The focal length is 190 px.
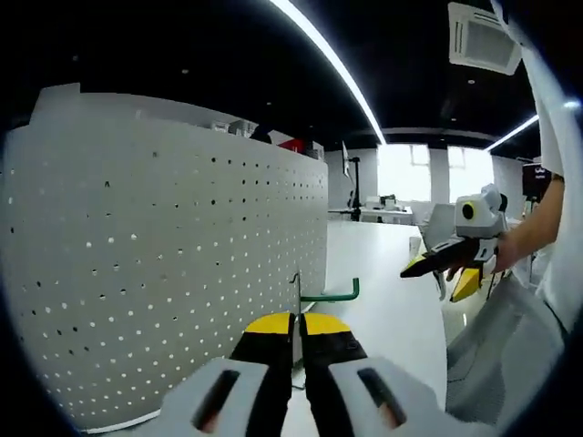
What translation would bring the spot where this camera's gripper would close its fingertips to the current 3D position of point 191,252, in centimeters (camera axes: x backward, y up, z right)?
(-7.4, 1.6, -11.5)

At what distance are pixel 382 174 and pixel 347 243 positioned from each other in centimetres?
474.7

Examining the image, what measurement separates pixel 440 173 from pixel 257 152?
6.04m

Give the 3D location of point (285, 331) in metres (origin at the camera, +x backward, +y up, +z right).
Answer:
(-0.081, -0.052, -0.004)

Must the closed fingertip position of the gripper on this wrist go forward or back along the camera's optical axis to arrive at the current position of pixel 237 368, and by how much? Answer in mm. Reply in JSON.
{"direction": "back", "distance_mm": 74}

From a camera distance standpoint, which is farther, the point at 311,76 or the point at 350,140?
the point at 350,140

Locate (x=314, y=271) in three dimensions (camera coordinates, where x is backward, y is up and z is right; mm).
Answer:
(-474, -124, 52)

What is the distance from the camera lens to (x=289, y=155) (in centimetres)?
34.4

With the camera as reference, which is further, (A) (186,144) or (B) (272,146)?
(B) (272,146)

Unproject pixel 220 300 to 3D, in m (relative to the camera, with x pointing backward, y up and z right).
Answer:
(-0.236, -0.108, -0.100)

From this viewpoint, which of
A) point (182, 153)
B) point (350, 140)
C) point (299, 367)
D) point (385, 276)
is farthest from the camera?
point (350, 140)

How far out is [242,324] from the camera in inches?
10.66

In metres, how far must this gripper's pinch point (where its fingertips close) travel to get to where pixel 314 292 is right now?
0.39

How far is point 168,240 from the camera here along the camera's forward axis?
173 mm

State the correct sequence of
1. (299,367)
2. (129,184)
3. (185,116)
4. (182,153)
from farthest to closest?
1. (185,116)
2. (299,367)
3. (182,153)
4. (129,184)

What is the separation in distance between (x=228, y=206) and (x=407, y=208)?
13.612 feet

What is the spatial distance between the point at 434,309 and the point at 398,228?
4.326 feet

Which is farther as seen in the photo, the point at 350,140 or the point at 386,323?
the point at 350,140

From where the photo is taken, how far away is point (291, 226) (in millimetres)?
372

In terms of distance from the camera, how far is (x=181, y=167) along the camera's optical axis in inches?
7.02

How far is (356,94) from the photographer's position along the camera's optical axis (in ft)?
7.54

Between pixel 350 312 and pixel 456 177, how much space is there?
6.11 meters

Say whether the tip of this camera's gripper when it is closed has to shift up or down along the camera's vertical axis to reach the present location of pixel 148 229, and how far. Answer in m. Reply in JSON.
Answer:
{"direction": "up", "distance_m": 0.043}

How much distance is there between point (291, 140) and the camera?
4279 mm

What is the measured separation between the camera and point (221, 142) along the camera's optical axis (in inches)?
8.61

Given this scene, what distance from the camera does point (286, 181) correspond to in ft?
1.13

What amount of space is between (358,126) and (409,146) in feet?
5.77
